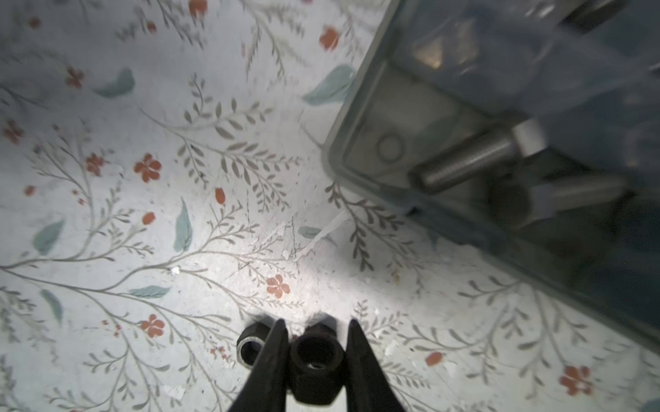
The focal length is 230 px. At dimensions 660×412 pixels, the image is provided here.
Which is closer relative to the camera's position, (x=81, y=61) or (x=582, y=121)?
(x=582, y=121)

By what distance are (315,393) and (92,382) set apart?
0.599 ft

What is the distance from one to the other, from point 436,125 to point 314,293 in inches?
4.50

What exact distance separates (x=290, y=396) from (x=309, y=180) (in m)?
0.10

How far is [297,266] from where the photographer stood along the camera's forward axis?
140 mm

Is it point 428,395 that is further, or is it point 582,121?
point 428,395

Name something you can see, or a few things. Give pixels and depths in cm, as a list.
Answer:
- black nut [316,356]: 8.9 cm

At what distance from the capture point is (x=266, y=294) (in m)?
0.14

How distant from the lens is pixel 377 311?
0.455 ft

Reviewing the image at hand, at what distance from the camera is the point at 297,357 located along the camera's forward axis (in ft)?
0.25

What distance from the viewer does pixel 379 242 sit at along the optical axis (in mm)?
135

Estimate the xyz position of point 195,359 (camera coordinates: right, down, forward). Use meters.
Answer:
(-0.080, 0.097, 0.151)

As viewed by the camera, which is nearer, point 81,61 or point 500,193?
point 500,193

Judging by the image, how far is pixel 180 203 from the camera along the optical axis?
0.14 m

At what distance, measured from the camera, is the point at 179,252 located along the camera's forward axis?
0.15 meters

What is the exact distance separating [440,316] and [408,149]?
0.306ft

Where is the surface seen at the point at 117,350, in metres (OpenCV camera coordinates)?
(-0.135, 0.094, 0.155)

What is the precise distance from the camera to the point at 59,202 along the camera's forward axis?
0.490ft
